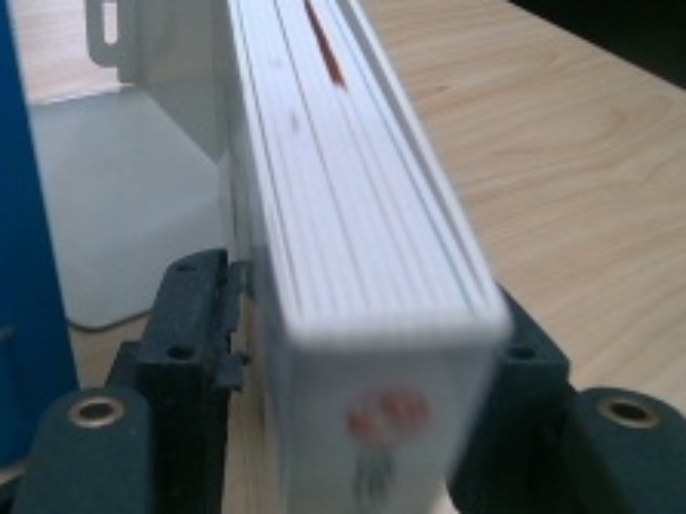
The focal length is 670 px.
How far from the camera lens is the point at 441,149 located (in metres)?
0.316

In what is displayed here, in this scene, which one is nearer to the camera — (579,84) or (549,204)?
(549,204)

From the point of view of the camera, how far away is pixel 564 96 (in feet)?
1.248

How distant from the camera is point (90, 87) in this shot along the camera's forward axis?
0.302 meters

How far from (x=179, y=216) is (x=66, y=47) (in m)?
0.149

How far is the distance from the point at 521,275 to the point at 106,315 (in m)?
0.151

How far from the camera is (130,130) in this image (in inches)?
10.96

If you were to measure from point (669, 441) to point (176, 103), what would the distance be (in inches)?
9.89

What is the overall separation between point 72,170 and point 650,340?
0.221 meters

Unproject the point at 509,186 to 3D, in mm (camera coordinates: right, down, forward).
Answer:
(71, -31, 303)

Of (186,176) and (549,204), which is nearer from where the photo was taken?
(186,176)

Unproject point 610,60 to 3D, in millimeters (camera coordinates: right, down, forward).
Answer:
(160, -119, 431)

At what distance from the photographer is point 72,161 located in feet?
0.839

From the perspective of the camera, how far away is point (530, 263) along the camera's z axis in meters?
0.267

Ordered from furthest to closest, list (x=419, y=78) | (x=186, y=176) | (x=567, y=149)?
1. (x=419, y=78)
2. (x=567, y=149)
3. (x=186, y=176)

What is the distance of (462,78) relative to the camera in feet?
1.236

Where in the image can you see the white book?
(367,253)

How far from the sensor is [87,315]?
0.200 m
